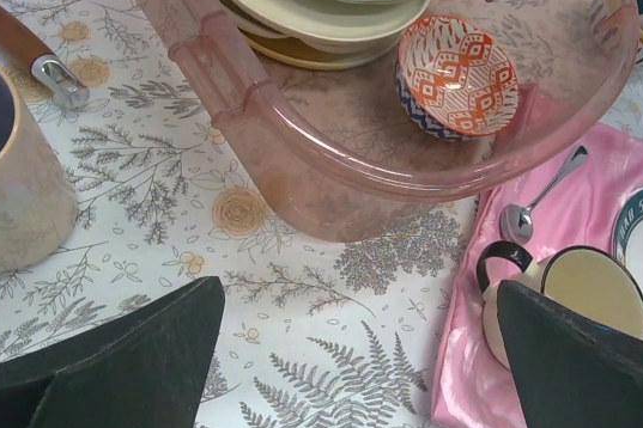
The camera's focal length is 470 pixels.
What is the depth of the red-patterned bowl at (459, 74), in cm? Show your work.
True span ≈ 11.6 cm
Edges: (410, 26), (506, 122)
Span in pixels = √((506 - 410)² + (122 - 26)²) = 136 px
Distance from the camera = focal length · true span / span in pixels = 470 · 11.6 / 136 = 40.1 cm
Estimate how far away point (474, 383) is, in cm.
34.9
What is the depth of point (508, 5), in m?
0.449
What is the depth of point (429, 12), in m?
0.489
